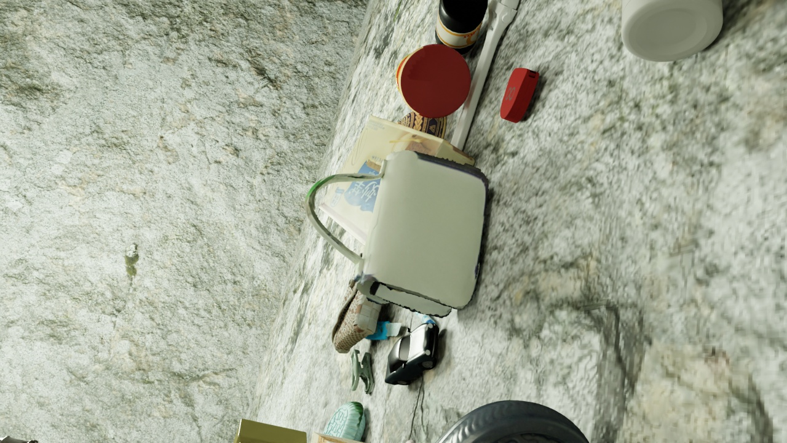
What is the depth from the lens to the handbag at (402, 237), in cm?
56.0
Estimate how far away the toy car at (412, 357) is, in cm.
60.6
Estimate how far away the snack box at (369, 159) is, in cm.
72.4
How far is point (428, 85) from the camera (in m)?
0.730
